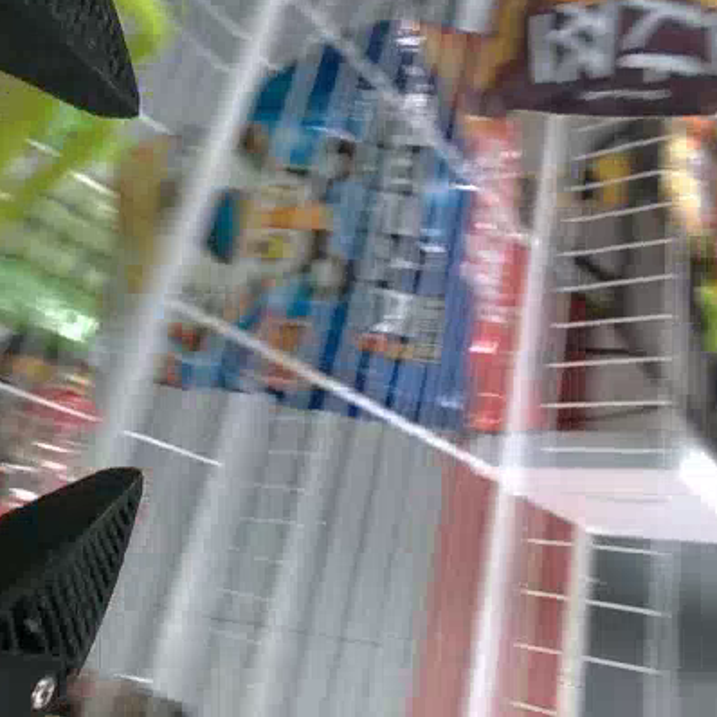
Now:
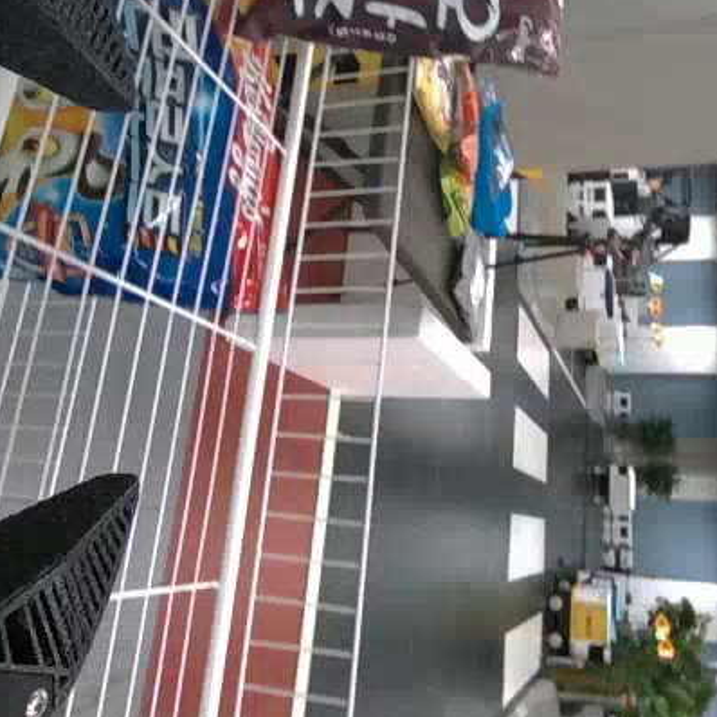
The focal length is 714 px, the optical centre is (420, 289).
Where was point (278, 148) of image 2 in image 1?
[518, 240]
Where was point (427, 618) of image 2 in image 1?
out of view
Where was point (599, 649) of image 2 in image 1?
out of view
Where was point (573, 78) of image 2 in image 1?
out of view
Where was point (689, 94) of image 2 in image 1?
out of view
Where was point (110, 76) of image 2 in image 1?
on the gripper
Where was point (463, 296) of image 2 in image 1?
out of view
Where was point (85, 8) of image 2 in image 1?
on the gripper
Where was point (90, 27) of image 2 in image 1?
on the gripper
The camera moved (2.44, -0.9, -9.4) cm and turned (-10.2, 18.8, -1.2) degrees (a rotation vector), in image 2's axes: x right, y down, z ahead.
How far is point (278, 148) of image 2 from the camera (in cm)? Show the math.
In image 1: (518, 240)
Lens distortion: small
Without the rotation = (518, 240) rotated by (10.2, -18.8, 1.2) degrees = (283, 107)
Disparity in y = 107 - 148 = -41 px
Pixels from centre = 107 - 289 = -182 px
Depth = (focal length · move down - pixels from centre · move ahead) / disparity = (714 · (-0.9) - (-182) · (-9.4)) / (-41) = (-642.6 - 1710.8) / (-41) = -2353.4 / (-41) = 57.4 cm
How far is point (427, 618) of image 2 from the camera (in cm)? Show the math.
In image 1: out of view, so can't triangulate
Estimated depth ≈ 389.1 cm
